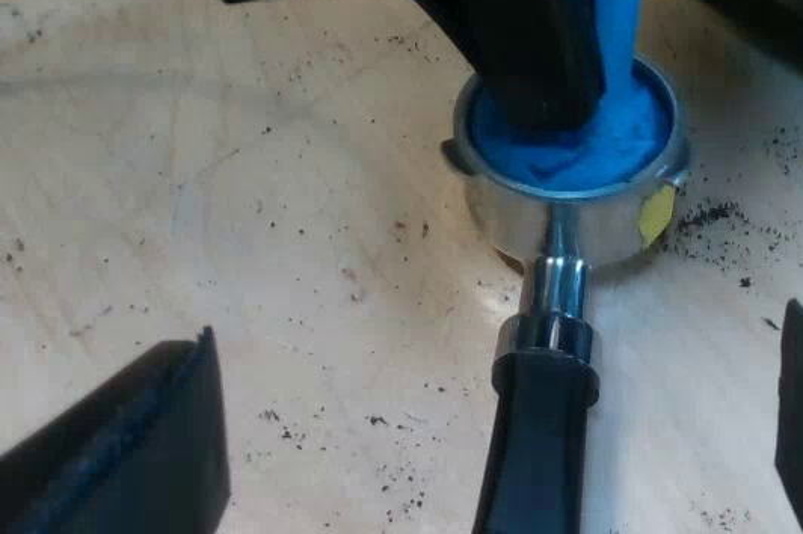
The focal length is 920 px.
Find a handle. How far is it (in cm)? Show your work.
Pixel: (545, 386)
Opposite edges: (491, 438), (583, 450)
Size in the image = √((583 - 491)² + (450 - 438)²) = 93 px
Real size ≈ 2.0 cm
Depth = focal length × real size / size in the image = 920 × 2.0 / 93 = 19.8 cm
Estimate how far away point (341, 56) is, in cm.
30.3
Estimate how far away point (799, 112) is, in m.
0.287
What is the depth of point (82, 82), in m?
0.298
